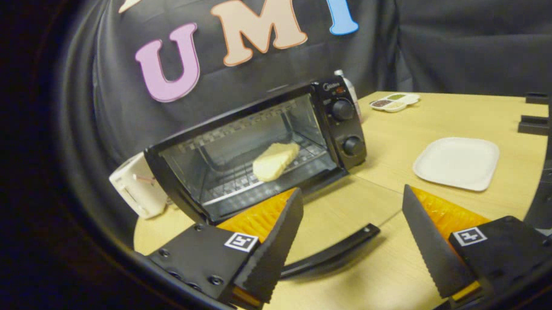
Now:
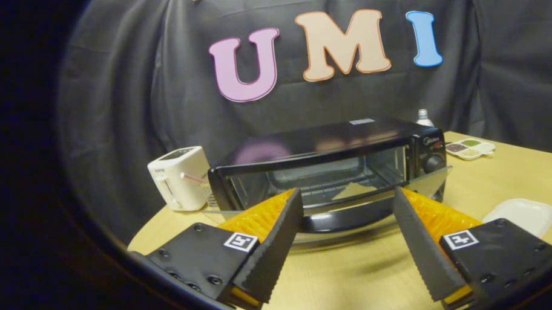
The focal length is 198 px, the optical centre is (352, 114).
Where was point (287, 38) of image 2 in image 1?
[205, 31]
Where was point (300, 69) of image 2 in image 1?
[220, 57]
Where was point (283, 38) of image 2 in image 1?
[201, 31]
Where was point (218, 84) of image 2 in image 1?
[148, 88]
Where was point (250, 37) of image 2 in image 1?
[171, 36]
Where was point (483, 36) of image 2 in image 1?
[399, 1]
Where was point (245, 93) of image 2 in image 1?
[173, 91]
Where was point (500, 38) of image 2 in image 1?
[417, 1]
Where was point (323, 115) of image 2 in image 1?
[249, 96]
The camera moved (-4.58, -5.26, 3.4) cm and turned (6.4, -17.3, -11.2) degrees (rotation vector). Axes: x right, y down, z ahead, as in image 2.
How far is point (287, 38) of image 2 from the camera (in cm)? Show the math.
In image 1: (205, 31)
Lens distortion: too large to triangulate
Depth by eye ~ 64.1 cm
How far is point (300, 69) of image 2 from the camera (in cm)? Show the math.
In image 1: (220, 57)
Lens distortion: too large to triangulate
Depth by eye ~ 66.7 cm
